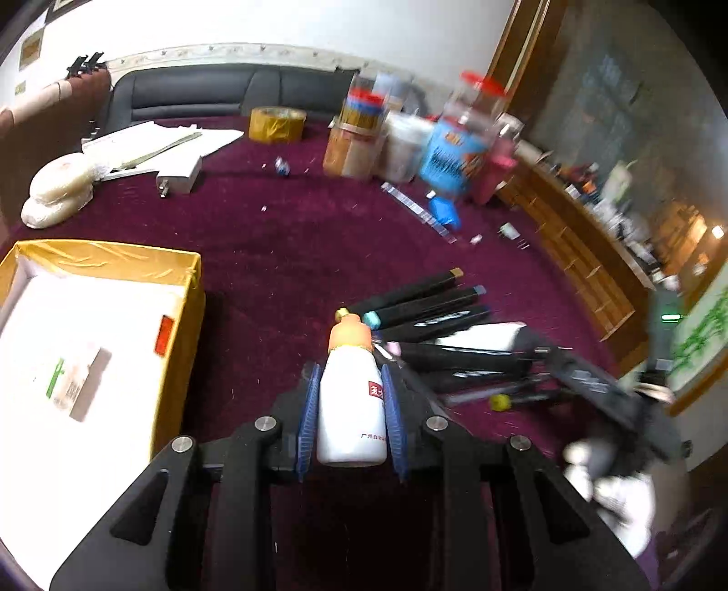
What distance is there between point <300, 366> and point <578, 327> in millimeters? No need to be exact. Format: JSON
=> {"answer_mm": 377}
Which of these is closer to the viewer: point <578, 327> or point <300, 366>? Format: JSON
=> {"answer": "point <300, 366>"}
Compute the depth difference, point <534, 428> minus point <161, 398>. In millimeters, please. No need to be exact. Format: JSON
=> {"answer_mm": 81}
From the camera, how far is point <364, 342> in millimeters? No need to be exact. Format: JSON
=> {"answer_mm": 125}
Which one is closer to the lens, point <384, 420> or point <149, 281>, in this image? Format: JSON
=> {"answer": "point <384, 420>"}
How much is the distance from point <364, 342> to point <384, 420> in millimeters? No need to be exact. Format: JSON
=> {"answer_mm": 40}
